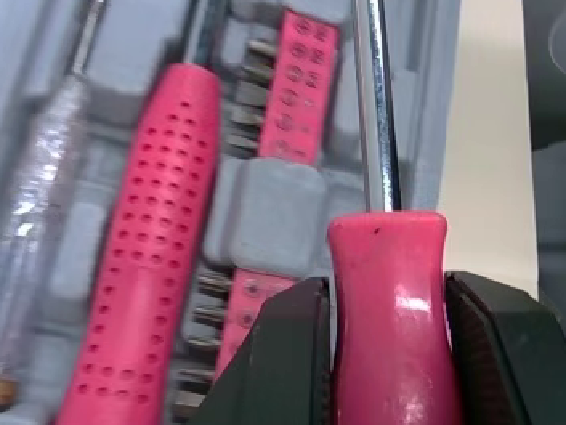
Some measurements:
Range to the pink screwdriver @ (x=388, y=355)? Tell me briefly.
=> Estimated at 8.3 cm.
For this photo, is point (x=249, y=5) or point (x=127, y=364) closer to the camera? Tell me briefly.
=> It looks like point (x=127, y=364) is nearer.
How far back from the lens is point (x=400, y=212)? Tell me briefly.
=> I'd say 9.4 cm.
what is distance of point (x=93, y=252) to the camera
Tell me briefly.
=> Around 17.0 cm.
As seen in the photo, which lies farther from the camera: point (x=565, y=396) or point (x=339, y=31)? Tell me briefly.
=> Point (x=339, y=31) lies farther out.
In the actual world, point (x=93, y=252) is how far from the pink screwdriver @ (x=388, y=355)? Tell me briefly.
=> Around 10.8 cm.
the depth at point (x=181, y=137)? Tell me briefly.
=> Maybe 17.5 cm.
